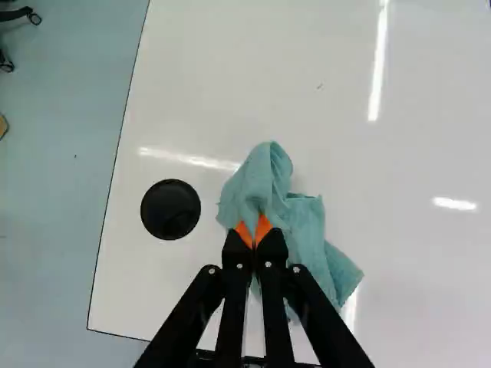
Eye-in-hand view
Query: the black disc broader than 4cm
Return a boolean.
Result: true
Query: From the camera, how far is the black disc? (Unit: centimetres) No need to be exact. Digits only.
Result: 26
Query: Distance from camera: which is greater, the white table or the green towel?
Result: white table
